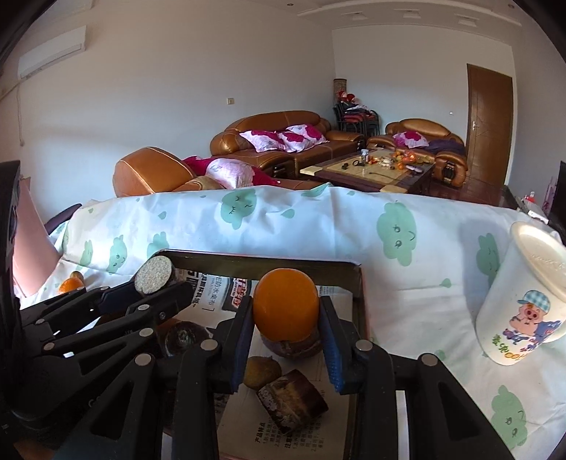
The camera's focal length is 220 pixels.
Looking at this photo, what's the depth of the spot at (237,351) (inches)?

Approximately 2.8 inches.

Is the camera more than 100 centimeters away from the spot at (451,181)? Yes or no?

yes

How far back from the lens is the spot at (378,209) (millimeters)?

Roughly 217 millimeters.

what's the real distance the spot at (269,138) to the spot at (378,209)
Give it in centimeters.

The distance is about 225.9 centimeters.

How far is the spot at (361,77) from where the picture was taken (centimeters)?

334.8 centimeters or so.

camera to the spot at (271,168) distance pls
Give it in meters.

Around 2.005 meters.

